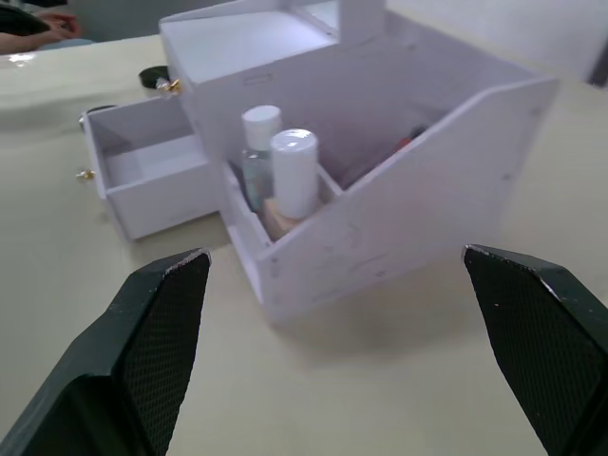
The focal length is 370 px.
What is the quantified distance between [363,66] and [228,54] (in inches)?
4.02

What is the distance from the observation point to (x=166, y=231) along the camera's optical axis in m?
0.316

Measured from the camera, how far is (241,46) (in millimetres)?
293

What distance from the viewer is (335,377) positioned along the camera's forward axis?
0.222 m

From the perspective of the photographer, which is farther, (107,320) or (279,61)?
(279,61)

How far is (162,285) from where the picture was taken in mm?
70

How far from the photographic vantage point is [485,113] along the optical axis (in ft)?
0.682

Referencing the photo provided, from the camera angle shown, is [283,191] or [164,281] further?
[283,191]

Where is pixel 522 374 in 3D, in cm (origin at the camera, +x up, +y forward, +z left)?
(-3.2, 7.7, -4.5)

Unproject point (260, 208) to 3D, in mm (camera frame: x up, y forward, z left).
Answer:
(9, 245, 30)

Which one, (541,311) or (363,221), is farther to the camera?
(363,221)

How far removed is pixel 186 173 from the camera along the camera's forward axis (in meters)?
0.285

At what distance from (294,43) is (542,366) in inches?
11.03

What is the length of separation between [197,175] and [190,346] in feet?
0.733

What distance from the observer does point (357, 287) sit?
26.7 cm

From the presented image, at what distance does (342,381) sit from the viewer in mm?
220

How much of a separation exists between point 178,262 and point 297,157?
0.385 feet

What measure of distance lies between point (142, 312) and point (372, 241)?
190mm

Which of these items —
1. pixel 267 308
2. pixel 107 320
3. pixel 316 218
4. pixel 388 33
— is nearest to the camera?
pixel 107 320

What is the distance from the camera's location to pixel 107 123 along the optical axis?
0.364 meters

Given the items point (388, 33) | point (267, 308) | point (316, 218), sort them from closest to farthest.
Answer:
point (316, 218), point (267, 308), point (388, 33)

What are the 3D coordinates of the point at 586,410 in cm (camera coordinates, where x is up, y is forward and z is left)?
(-3.0, 6.0, -4.5)

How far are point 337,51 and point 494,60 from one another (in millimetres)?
104
